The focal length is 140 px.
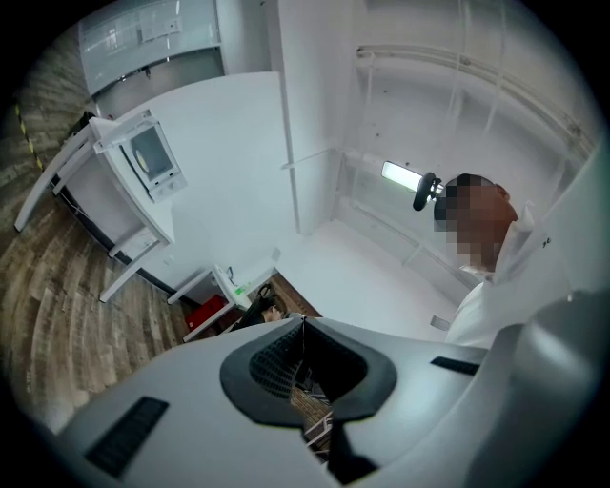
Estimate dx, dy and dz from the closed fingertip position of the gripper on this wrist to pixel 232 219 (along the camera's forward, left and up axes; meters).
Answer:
(1.425, 0.835, 0.359)

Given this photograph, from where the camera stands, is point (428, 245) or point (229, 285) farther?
point (428, 245)

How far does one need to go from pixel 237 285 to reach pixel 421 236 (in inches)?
117.57

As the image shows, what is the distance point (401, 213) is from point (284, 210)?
1.827m

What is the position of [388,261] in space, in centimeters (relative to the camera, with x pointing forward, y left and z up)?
(235.8, -150.0, -27.4)

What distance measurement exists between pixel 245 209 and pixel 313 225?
136.9 centimetres

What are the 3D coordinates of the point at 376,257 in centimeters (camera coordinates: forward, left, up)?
(241.1, -129.5, -20.6)

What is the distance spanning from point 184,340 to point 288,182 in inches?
87.80

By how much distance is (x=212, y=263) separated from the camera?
1.648 m

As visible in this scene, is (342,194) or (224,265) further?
(342,194)

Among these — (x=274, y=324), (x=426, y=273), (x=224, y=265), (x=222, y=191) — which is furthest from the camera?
(x=426, y=273)

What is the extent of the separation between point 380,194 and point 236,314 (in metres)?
2.838

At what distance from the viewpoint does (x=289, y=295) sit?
215.5 centimetres

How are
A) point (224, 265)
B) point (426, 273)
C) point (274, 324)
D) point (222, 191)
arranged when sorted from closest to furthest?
point (274, 324) → point (222, 191) → point (224, 265) → point (426, 273)

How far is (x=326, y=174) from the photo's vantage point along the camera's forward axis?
2104 mm

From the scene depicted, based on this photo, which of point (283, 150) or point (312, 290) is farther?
point (312, 290)

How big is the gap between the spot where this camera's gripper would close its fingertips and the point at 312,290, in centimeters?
210.0

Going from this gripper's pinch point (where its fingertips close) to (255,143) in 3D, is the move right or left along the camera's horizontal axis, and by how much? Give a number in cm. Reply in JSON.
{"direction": "left", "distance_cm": 48.6}

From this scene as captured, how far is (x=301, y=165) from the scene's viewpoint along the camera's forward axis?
5.569 ft

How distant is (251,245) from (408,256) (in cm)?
260.4

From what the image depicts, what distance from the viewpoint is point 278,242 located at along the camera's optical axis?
92.39 inches

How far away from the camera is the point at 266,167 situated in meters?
1.449

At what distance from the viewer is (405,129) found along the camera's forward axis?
4.373 feet

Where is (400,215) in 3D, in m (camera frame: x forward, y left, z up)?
(2.036, -1.544, 0.489)

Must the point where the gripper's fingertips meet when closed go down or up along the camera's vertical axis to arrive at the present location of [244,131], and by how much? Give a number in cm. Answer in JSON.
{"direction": "up", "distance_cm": 111.6}

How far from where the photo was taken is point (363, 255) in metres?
2.446

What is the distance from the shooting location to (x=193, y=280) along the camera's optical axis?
139.3 cm
